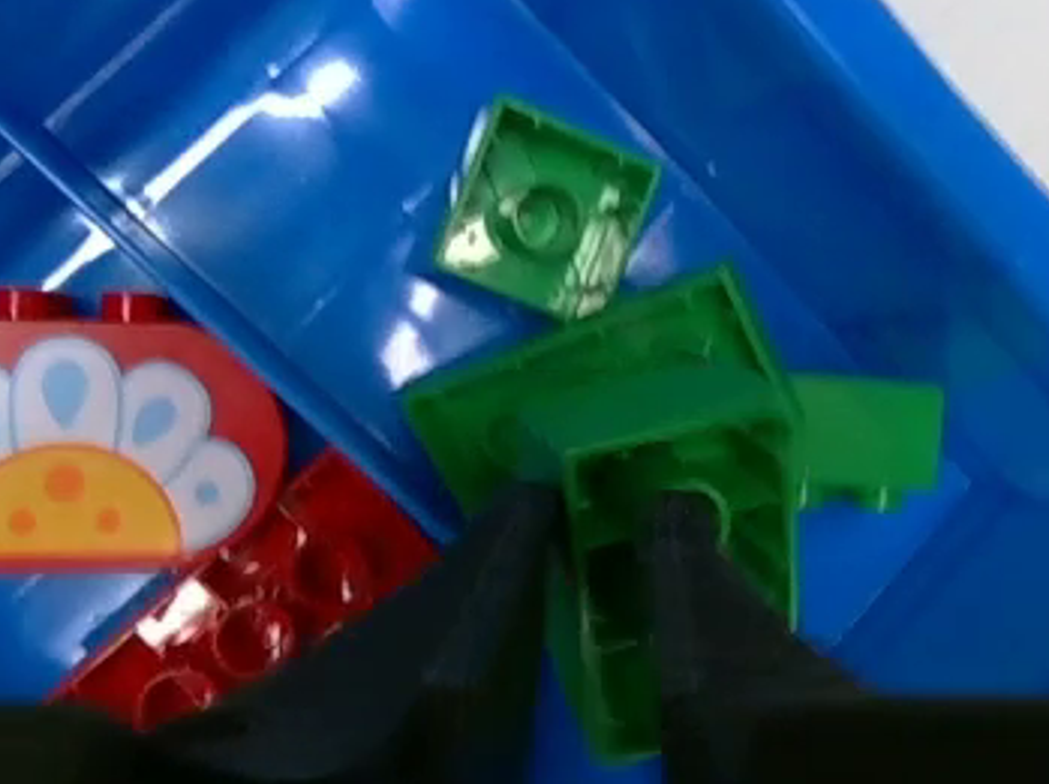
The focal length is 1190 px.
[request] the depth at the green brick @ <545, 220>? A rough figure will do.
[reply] 21 cm
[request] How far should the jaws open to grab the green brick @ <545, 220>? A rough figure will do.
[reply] 3 cm
